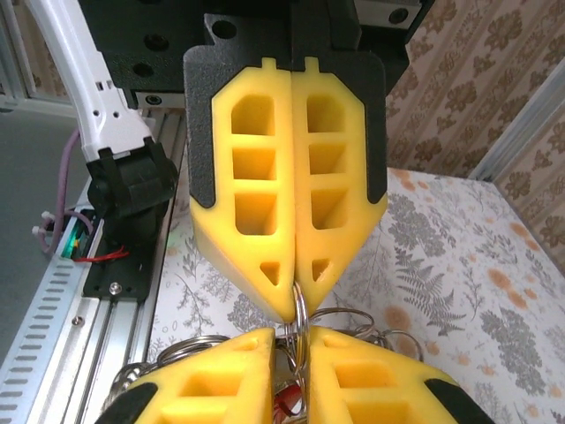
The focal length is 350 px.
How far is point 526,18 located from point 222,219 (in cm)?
78.4

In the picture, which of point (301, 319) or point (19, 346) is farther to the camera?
point (19, 346)

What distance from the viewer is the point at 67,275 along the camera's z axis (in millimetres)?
409

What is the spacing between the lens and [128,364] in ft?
1.169

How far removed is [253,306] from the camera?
44.0 centimetres

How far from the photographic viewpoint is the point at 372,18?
0.109 metres

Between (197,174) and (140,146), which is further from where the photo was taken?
(140,146)

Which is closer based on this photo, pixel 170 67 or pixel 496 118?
pixel 170 67

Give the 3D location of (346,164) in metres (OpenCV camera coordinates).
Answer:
(0.016, -0.012, 0.090)

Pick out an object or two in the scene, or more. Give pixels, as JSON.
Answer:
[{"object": "thin metal keyring", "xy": [300, 305]}]

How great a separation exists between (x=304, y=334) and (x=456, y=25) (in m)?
0.714

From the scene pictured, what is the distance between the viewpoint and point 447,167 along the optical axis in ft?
2.832

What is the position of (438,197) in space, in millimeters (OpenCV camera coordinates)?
(318, -30, 713)

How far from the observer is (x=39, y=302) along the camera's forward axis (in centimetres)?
38.0

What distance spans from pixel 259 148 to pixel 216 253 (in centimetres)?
2.8

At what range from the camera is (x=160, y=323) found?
0.397 metres

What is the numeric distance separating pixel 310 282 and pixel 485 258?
64.1cm

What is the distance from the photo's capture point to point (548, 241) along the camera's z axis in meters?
0.712
